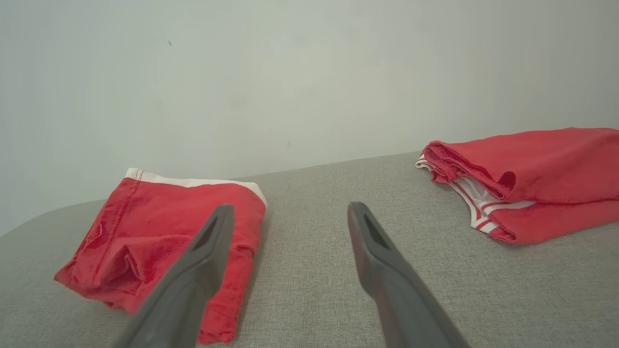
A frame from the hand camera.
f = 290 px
Could you estimate how far the point at (28,336) is from the camera?
23.5 centimetres
Which one is more distant from the lens: the point at (96,203) or the point at (168,139)?
the point at (168,139)
How far is the point at (488,173) from the point at (96,203)?
62.5 centimetres
which is nearer, the point at (132,160) or the point at (262,63)
the point at (262,63)
Find the depth of the point at (488,173).
27.1 centimetres
